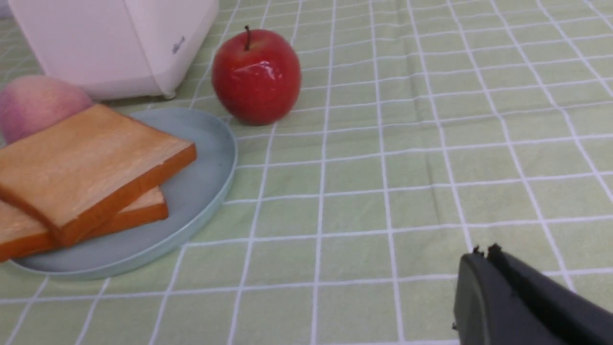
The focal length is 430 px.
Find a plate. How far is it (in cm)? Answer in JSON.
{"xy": [113, 254], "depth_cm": 30.9}
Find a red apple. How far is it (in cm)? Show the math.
Position in the image: (256, 78)
Edge pixels: (230, 39), (286, 114)
Span in the image = sqrt((286 - 230)^2 + (114 - 39)^2) = 94 px
Actual span: about 7.9 cm
Distance = focal length * actual span / span in the image = 430 * 7.9 / 94 = 36.1 cm
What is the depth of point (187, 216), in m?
0.326
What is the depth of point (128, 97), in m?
0.445
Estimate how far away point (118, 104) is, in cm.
47.0
